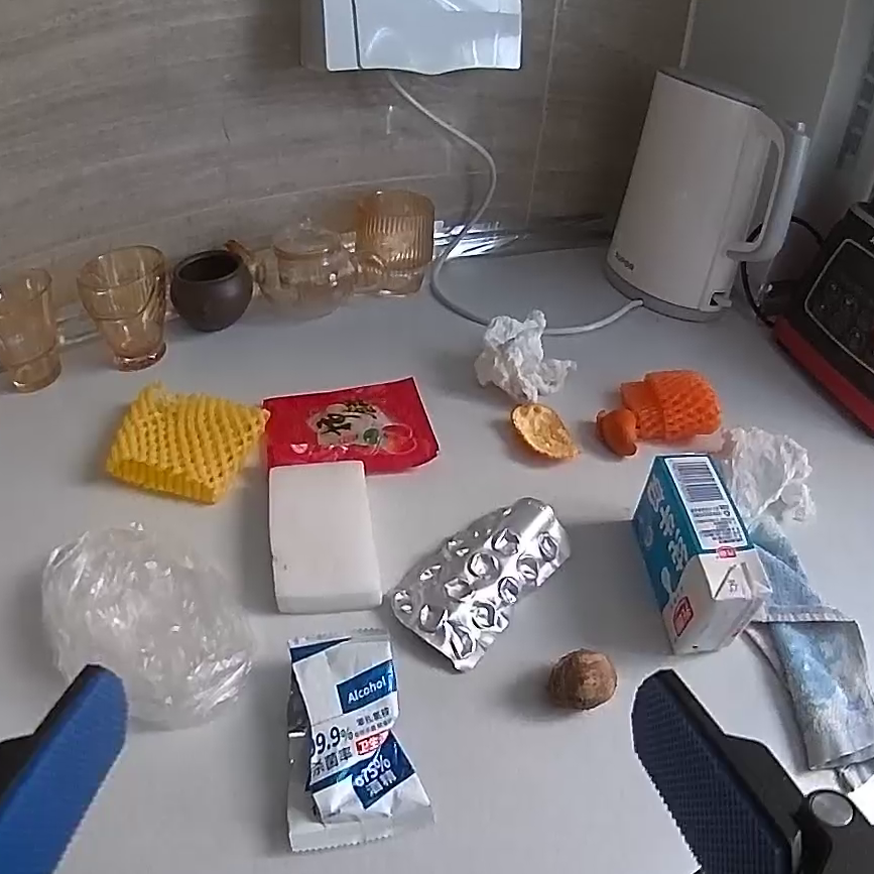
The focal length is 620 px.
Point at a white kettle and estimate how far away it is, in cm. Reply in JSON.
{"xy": [693, 197], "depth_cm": 48.7}
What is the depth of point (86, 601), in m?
0.314
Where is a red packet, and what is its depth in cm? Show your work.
Position in the image: (379, 424)
Edge pixels: (266, 444), (428, 421)
Apparent size = √((428 - 266)² + (444 - 421)²) = 164 px
Actual size ≈ 11.7 cm
Depth = focal length × actual size / apparent size = 620 × 11.7 / 164 = 44.2 cm
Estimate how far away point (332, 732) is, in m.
0.283
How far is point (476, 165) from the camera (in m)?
0.564
